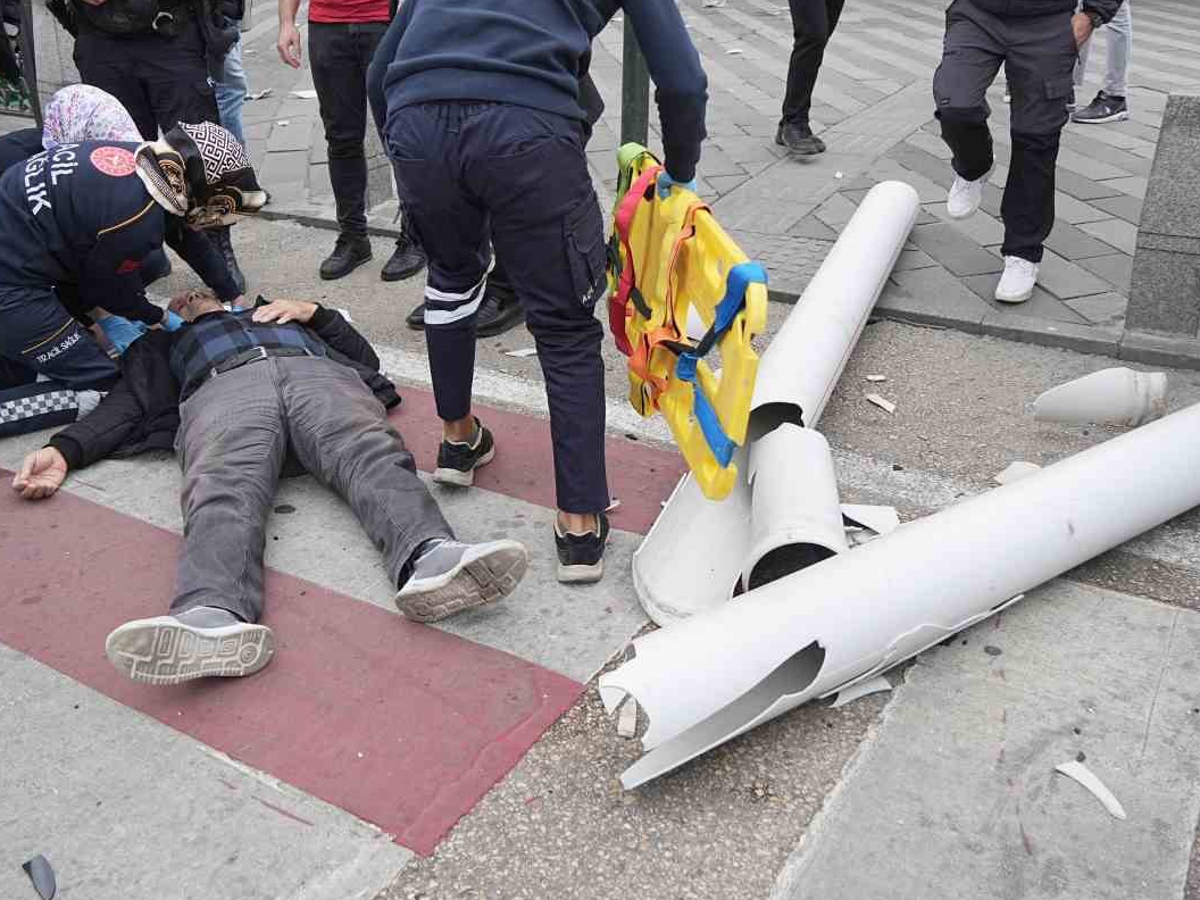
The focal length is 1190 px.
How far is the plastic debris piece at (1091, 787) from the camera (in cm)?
213.7
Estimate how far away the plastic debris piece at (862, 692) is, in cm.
237.3
